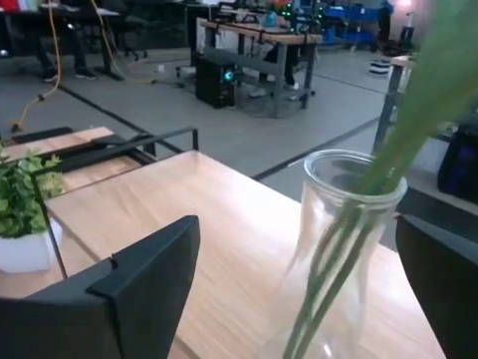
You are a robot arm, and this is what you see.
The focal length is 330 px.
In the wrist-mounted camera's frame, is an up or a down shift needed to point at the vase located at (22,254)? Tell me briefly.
Go down.
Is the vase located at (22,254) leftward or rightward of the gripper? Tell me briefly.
I'd say left.
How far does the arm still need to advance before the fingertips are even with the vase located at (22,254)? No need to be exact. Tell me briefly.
Looks like 24 cm.
